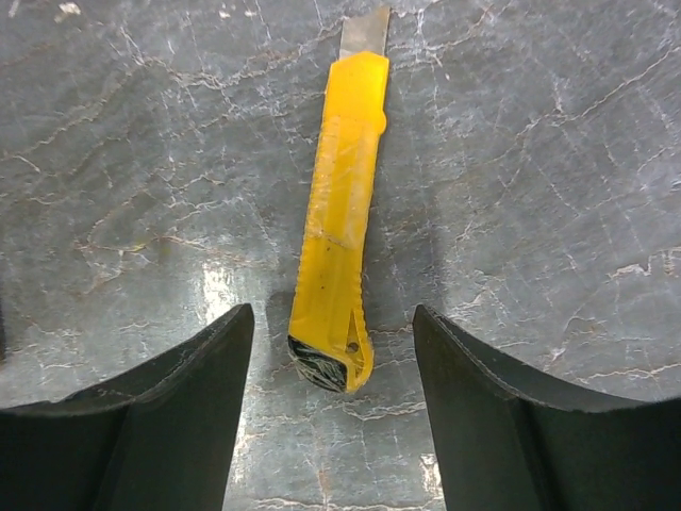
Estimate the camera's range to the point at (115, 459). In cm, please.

5.7 centimetres

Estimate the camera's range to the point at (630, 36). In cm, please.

16.0 centimetres

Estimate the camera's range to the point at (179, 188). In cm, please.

16.9 centimetres

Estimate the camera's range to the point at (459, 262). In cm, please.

16.5 centimetres

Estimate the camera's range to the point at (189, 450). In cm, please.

8.5 centimetres

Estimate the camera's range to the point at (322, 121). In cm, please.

15.9 centimetres

